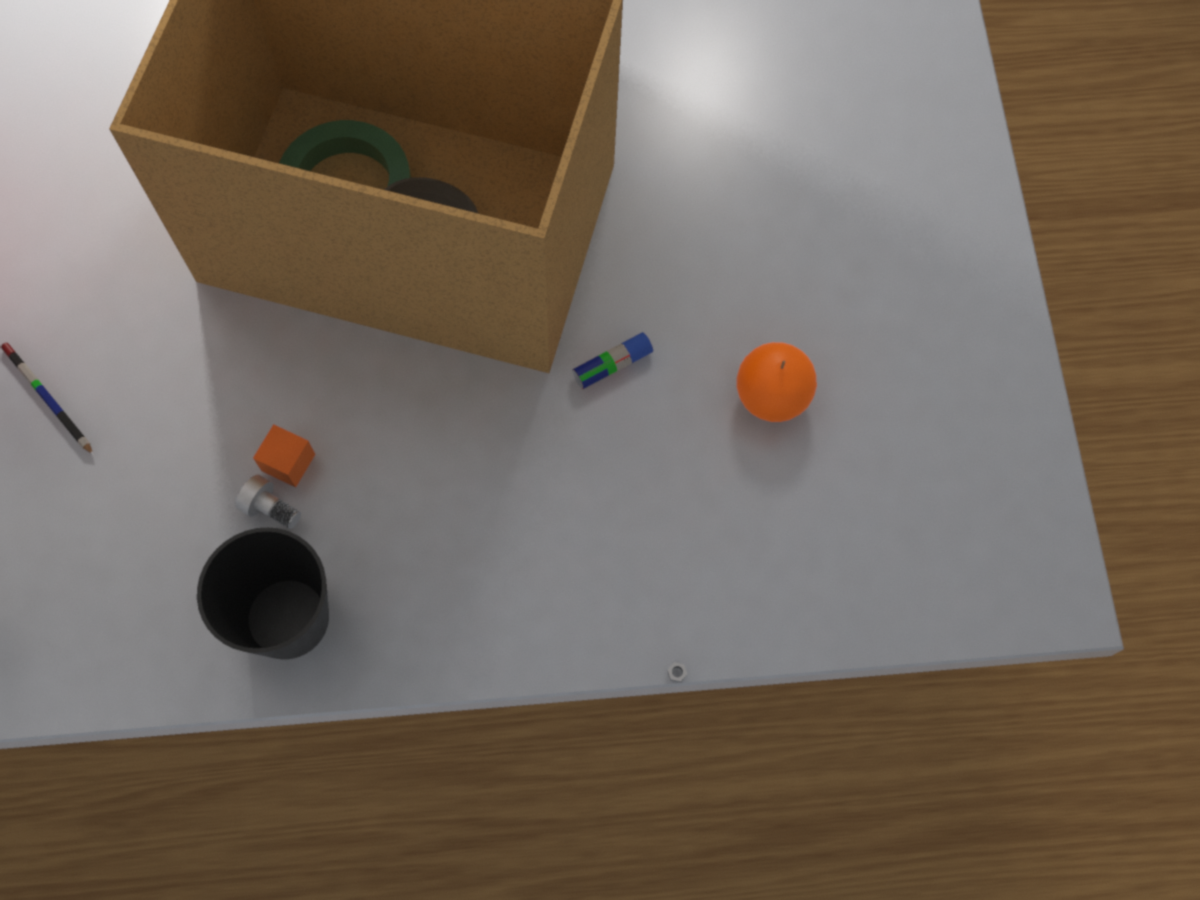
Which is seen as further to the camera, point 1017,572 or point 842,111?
point 842,111

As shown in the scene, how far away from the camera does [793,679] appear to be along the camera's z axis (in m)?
1.007

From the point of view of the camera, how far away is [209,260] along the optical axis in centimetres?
104.7

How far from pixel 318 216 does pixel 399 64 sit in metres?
0.215

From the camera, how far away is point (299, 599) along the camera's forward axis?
39.44 inches

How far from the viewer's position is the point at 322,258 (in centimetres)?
98.7

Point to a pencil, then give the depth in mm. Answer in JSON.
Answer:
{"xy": [47, 397], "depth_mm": 1051}

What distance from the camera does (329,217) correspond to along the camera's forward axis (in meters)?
0.922

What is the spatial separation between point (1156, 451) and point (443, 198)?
42.37 inches

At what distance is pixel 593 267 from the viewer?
3.632 ft

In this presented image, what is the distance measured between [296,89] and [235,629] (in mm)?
480

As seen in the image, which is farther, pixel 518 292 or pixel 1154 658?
pixel 1154 658

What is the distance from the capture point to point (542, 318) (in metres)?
0.981

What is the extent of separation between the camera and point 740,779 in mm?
1578

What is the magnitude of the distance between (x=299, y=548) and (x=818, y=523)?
391mm

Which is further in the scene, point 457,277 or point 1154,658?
point 1154,658

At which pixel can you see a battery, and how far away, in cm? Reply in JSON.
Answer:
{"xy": [612, 360], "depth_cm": 105.9}

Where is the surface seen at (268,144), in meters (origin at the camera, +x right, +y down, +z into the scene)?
(-0.281, -0.259, 1.138)

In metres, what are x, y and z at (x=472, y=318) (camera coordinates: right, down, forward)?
(-0.096, -0.099, 1.014)
